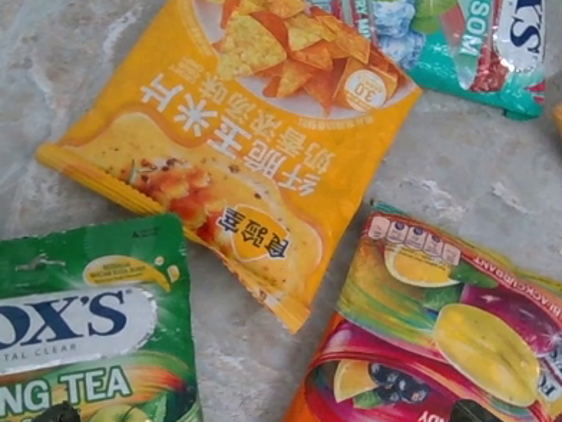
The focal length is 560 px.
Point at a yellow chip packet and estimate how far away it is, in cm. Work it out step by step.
Position in the image: (250, 115)
Edge pixels: (132, 51), (357, 203)
Apparent span = sqrt((357 - 132)**2 + (203 - 51)**2) = 272 px
Actual span ~ 12.4 cm
Distance from the camera = focal length * actual span / apparent span = 560 * 12.4 / 272 = 25.5 cm
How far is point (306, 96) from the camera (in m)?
0.27
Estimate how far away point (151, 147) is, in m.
0.24
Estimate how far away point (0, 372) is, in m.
0.20
